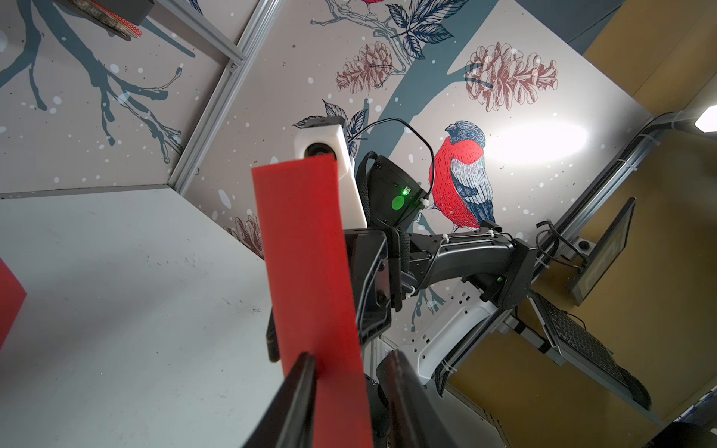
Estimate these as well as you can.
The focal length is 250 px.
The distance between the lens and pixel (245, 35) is 0.711 m.
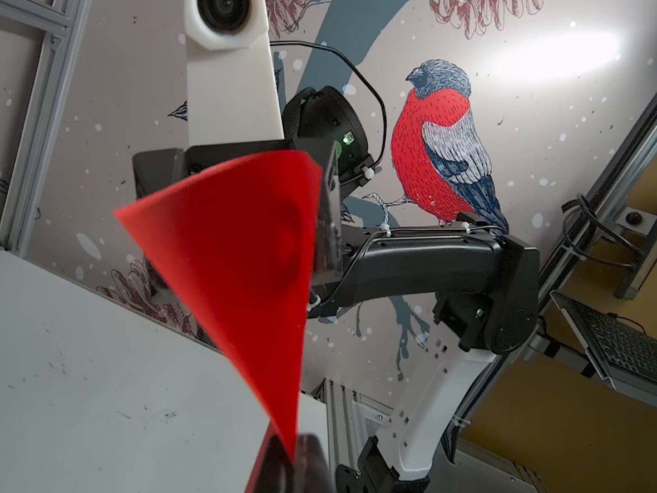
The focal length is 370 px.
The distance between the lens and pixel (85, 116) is 0.687 m.
